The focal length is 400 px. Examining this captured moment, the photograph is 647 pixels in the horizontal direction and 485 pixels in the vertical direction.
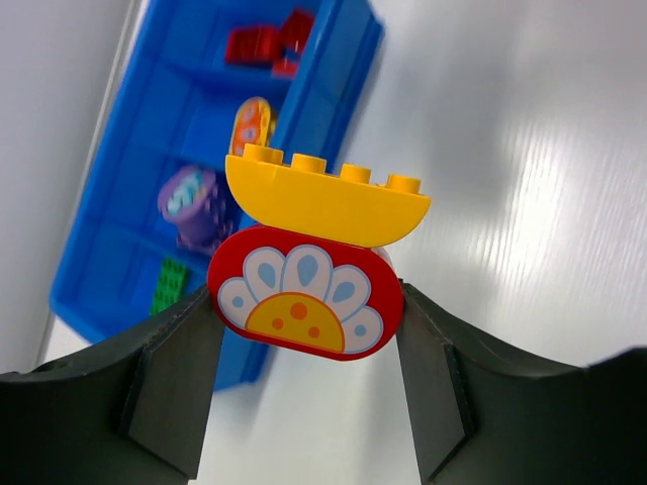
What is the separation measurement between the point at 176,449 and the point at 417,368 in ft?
0.22

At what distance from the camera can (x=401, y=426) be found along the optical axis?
0.28 meters

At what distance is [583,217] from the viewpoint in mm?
251

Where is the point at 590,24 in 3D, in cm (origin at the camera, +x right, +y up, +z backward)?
(17.8, 14.8, -26.5)

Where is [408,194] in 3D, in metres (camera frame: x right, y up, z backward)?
(0.023, 0.014, -0.114)

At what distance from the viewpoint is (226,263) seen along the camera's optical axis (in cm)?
12.4

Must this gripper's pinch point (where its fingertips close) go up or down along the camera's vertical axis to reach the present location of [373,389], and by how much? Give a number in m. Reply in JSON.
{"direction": "down", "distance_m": 0.092}

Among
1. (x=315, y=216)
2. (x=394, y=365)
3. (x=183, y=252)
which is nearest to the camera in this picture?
(x=315, y=216)

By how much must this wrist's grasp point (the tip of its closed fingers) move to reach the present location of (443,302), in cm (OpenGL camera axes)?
(9.0, -2.4, -13.4)

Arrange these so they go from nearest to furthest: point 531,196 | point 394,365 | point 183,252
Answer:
point 531,196 → point 394,365 → point 183,252

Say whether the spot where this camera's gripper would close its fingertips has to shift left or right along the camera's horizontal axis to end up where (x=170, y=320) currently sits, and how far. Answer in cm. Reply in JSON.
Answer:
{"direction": "left", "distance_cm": 3.5}

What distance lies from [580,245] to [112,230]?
39.4cm

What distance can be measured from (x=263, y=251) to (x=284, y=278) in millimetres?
11

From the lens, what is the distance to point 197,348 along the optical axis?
0.11 meters

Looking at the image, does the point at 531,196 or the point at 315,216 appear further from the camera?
the point at 531,196

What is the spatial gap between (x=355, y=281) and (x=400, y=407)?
0.663ft

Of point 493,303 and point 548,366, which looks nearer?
point 548,366

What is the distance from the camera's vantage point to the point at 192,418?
0.11m

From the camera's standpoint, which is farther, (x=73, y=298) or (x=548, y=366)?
(x=73, y=298)

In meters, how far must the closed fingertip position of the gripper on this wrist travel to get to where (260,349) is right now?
0.20

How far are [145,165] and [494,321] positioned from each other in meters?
0.34

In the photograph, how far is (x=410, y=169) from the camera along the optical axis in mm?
309

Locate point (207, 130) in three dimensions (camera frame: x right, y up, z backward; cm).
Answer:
(-12.4, 11.6, -40.8)

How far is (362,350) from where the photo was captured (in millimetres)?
128

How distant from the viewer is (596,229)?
0.811ft

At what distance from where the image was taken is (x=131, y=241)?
0.40m

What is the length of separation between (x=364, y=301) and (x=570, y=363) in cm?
19.3
